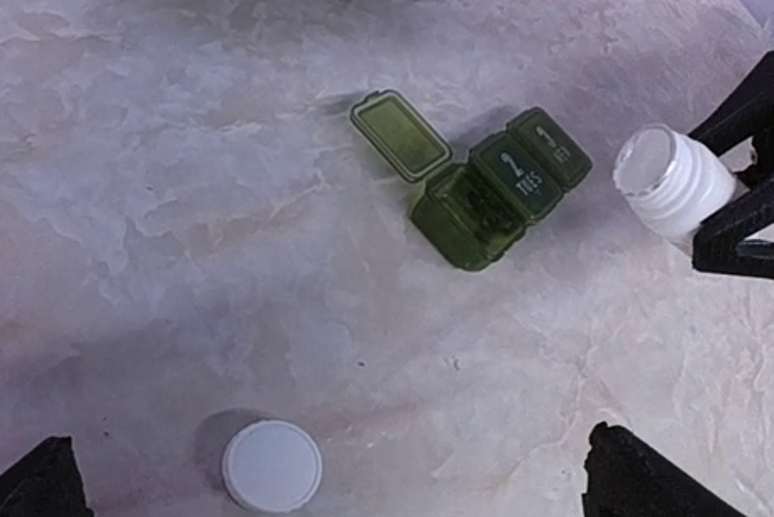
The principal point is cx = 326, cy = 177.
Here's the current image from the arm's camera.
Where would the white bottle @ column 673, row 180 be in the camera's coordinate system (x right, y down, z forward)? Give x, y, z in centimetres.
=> [10.3, 0.1, 15.8]
